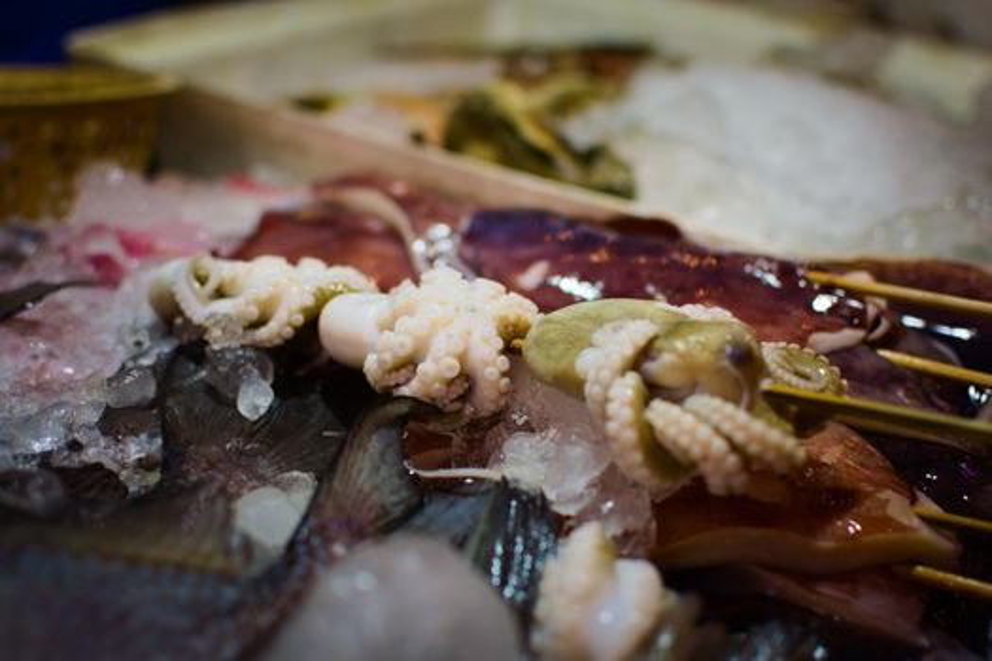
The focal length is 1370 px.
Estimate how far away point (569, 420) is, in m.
0.320
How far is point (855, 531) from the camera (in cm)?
30.2
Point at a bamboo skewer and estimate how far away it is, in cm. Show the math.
Pixel: (885, 416)
Edge pixels: (764, 391), (991, 437)
Size in the image = √((991 − 764)² + (437 − 391)²) = 232 px
Physical size ≈ 5.0 cm
Depth = focal length × physical size ÷ size in the image = 1370 × 5.0 ÷ 232 = 29.5 cm
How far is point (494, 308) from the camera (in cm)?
32.9
